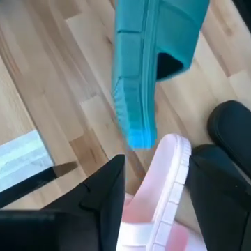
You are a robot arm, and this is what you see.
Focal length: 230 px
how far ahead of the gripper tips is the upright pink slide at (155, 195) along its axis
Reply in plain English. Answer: Moving straight along its axis, the tool tip reaches the level of the upright pink slide at (155, 195) after 149 mm.
